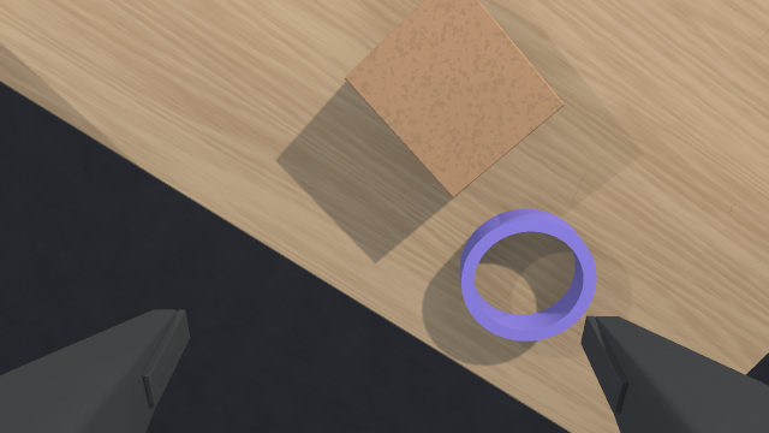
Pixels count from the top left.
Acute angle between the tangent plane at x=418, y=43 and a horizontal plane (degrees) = 0
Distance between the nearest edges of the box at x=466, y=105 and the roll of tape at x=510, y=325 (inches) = 1.6
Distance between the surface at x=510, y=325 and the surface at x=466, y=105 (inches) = 6.7
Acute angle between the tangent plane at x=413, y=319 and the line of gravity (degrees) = 90
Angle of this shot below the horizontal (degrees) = 72
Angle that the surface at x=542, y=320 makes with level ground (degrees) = 90
